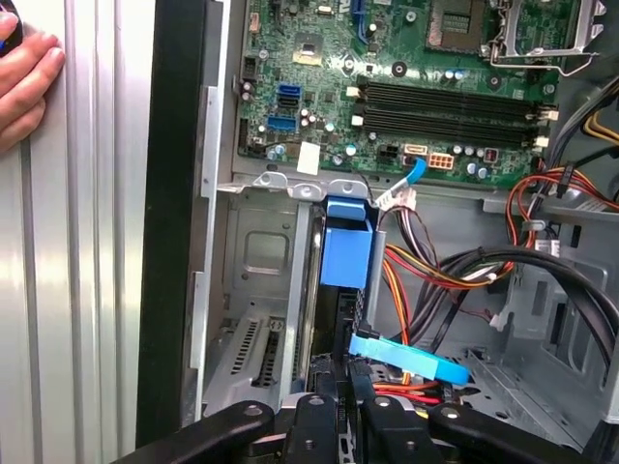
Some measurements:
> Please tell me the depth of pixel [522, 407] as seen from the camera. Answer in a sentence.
The image puts pixel [522, 407] at a depth of 253 millimetres.
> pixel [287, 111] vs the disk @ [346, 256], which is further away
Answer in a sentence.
Of pixel [287, 111] and the disk @ [346, 256], the one with the larger depth is pixel [287, 111].
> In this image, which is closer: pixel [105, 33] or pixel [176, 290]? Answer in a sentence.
Comparing pixel [105, 33] and pixel [176, 290], the smaller distance from the camera belongs to pixel [176, 290].
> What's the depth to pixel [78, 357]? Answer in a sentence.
Pixel [78, 357] has a depth from the camera of 348 millimetres.
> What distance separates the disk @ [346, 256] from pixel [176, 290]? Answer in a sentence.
Measured in 3D, the distance from the disk @ [346, 256] to pixel [176, 290] is 75 millimetres.
